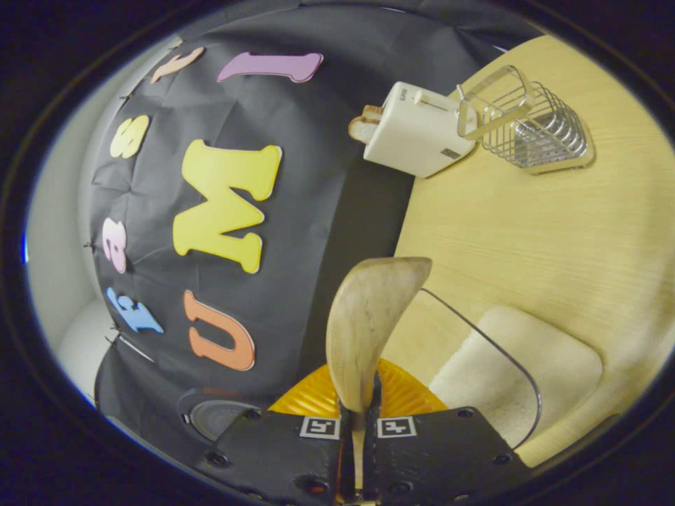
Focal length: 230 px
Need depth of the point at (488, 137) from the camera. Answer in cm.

20 cm

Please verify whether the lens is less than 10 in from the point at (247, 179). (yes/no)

no

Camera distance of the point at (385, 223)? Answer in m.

0.58 m

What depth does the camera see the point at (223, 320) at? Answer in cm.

65 cm

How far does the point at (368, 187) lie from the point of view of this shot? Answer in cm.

54 cm

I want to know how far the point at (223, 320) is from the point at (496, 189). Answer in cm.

79 cm

